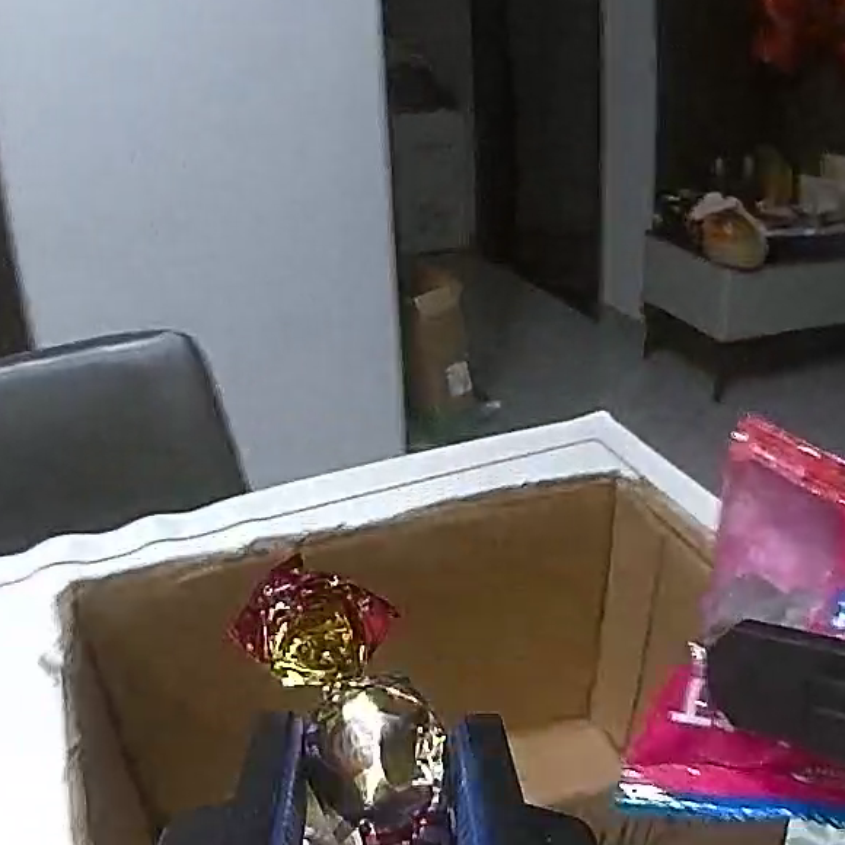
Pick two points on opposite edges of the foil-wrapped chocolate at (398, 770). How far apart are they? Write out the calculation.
Real size ≈ 1.9 cm
Edge pixels: (322, 808), (446, 747)
Size in pixels = sqrt((446 - 322)^2 + (808 - 747)^2) = 138 px
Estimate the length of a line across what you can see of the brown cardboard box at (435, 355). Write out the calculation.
Real size ≈ 27.4 cm
Edge pixels: (424, 262), (443, 412)
Size in pixels = sqrt((443 - 424)^2 + (412 - 262)^2) = 151 px
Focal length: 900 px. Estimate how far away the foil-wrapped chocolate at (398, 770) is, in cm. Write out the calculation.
Distance = focal length * real size / size in pixels = 900 * 1.9 / 138 = 12.4 cm
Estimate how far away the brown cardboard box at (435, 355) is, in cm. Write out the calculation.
Distance = focal length * real size / size in pixels = 900 * 27.4 / 151 = 163.3 cm
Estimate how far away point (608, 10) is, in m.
2.329
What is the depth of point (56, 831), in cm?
40.1
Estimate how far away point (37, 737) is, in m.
0.456
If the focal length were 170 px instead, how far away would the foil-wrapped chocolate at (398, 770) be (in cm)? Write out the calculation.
Distance = focal length * real size / size in pixels = 170 * 1.9 / 138 = 2.3 cm
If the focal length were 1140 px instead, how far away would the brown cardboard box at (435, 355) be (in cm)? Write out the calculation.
Distance = focal length * real size / size in pixels = 1140 * 27.4 / 151 = 206.9 cm
